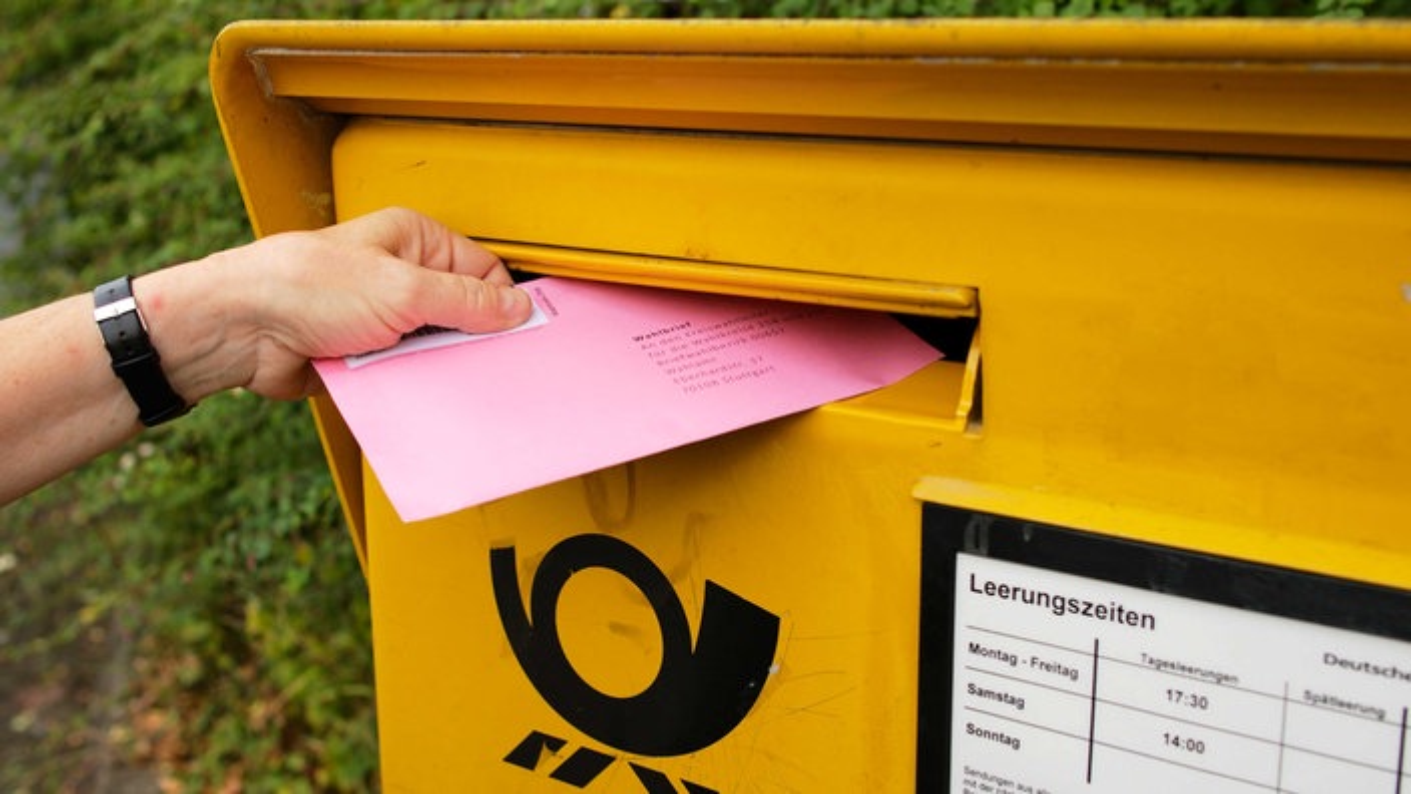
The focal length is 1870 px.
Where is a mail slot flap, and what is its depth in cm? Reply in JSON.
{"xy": [742, 279], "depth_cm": 67.7}
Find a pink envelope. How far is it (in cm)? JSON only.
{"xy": [598, 387], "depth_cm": 68.7}
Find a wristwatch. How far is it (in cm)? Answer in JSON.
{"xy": [135, 353], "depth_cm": 74.8}
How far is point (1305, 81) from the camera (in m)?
0.561
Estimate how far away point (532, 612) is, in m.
0.755
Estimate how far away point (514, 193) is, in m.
0.735
